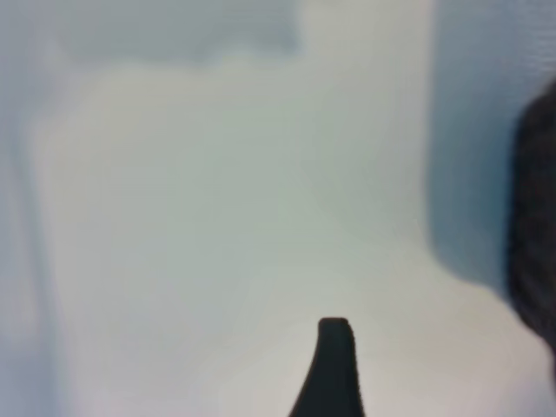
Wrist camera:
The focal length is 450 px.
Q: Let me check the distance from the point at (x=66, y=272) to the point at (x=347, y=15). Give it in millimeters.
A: 190
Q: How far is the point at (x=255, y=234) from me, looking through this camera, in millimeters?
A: 234
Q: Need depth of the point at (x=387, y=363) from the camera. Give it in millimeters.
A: 258
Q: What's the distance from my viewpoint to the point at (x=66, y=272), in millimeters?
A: 223
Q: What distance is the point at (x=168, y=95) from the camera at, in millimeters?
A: 218
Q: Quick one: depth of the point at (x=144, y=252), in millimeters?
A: 228
